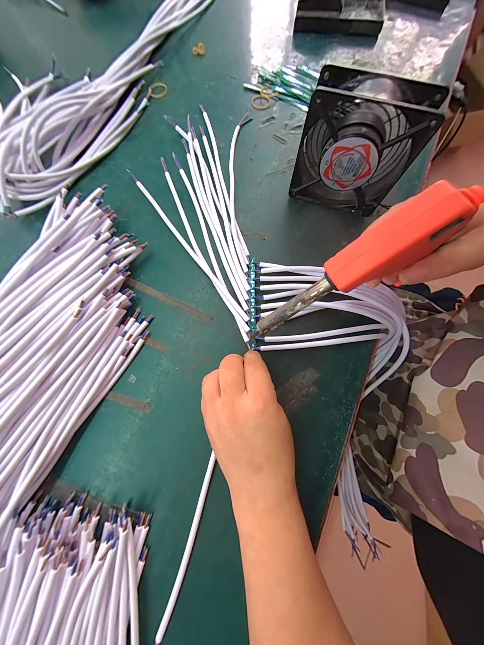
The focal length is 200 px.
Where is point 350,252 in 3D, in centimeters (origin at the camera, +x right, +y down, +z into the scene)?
(7.8, -5.1, 14.8)

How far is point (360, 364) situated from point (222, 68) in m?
0.554

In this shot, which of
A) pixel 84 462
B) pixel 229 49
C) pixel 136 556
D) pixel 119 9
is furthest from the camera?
pixel 119 9

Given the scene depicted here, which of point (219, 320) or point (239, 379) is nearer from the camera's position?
point (239, 379)

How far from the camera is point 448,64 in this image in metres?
0.359

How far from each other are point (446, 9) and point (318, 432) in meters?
0.780

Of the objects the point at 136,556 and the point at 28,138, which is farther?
the point at 28,138

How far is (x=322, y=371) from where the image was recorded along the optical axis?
0.245m

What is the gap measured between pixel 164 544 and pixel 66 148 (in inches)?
21.56

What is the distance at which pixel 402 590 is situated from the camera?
35.2 cm

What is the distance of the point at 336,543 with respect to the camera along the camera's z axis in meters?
0.410

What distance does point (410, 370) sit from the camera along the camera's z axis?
26.4cm

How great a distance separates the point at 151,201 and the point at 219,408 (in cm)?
30.8

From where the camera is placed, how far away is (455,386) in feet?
0.639

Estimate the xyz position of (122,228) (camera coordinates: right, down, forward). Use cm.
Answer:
(-17.6, -13.8, 30.1)

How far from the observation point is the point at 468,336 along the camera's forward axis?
0.710 ft

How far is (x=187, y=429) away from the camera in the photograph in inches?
9.15

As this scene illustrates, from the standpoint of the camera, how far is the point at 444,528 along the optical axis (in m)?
0.161

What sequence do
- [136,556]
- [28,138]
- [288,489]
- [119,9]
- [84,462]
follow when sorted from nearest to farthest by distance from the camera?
[288,489] < [136,556] < [84,462] < [28,138] < [119,9]

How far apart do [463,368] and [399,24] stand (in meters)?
0.625

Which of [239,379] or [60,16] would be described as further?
[60,16]

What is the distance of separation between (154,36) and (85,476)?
68.7 centimetres

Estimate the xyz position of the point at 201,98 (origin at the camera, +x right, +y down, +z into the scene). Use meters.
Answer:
(-0.071, -0.391, 0.357)
